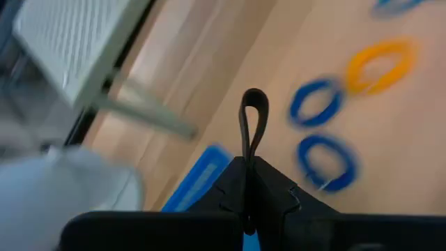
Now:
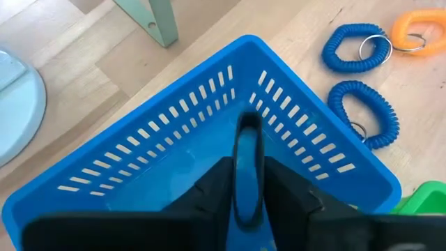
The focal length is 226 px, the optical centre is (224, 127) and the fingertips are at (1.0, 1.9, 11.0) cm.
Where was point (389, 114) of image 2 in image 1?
[348, 155]
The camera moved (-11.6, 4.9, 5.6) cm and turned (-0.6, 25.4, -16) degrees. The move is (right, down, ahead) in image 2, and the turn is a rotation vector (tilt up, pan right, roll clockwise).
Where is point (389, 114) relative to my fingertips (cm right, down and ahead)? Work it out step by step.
Same point in image 1: (348, 155)
Lens distortion: small
Corrected for the turn = (348, 155) rotated by (0.6, -25.4, 16) degrees = (228, 166)
Parallax in x = 228 − 389 = -161 px
Pixels from centre = 228 − 224 = 4 px
Depth = (focal length × move right − pixels from centre × move ahead) / parallax = (226 × (-11.6) − 4 × 5.6) / (-161) = (-2621.6 − 22.4) / (-161) = -2644 / (-161) = 16.4 cm
Right of the camera = (x − centre x) × depth / focal length = (389 − 224) × 16.4 / 226 = 12.0 cm
Down from the camera = (y − centre y) × depth / focal length = (114 − 127) × 16.4 / 226 = -0.9 cm
From the fingertips = (right, down, depth) − fingertips = (12.0, -0.9, 16.4) − (1.0, 1.9, 11.0) = (11.0, -2.8, 5.4) cm
Would closing now pinch that exact spot? no
